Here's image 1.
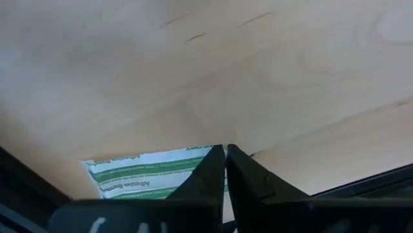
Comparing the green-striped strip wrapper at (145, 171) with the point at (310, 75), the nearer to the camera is the point at (310, 75).
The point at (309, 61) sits 3.2 inches from the camera.
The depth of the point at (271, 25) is 2.9 inches.
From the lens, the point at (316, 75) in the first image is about 3.3 inches away.
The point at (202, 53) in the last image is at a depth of 3.1 inches.
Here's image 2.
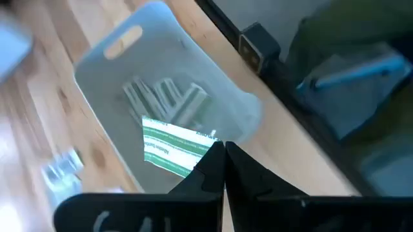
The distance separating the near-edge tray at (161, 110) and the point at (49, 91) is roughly 8.3 inches.
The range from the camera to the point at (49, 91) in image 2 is 13.7 inches.
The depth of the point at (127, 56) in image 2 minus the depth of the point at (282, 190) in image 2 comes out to 9.1 inches.
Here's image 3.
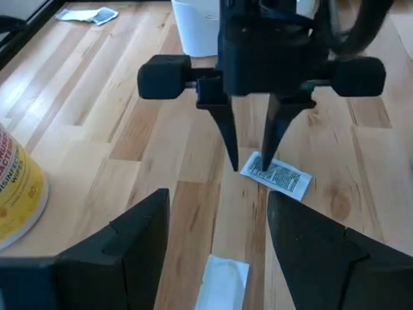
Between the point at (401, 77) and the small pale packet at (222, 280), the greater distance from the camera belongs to the point at (401, 77).
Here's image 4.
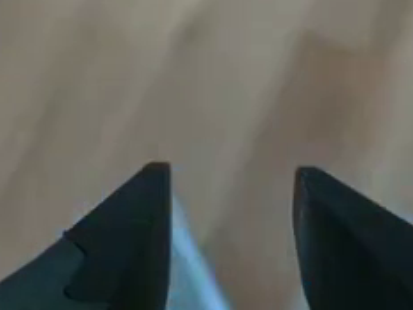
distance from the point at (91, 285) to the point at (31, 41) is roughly 7.2 inches
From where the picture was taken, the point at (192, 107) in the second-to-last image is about 13.7 inches away.
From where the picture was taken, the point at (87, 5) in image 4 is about 9.3 inches away.
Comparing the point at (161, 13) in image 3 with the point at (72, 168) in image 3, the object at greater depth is the point at (161, 13) in image 3.
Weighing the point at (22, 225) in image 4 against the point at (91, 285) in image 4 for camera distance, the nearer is the point at (91, 285) in image 4.
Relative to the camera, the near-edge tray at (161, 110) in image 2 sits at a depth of 11.4 inches.
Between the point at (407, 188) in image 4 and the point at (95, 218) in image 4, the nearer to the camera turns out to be the point at (95, 218) in image 4.
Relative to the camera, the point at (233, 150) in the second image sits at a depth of 3.7 inches.
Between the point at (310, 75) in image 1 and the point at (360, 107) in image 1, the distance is 1.2 inches.
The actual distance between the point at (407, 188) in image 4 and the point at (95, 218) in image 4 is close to 6.4 inches.
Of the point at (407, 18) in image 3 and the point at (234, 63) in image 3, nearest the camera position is the point at (234, 63) in image 3.
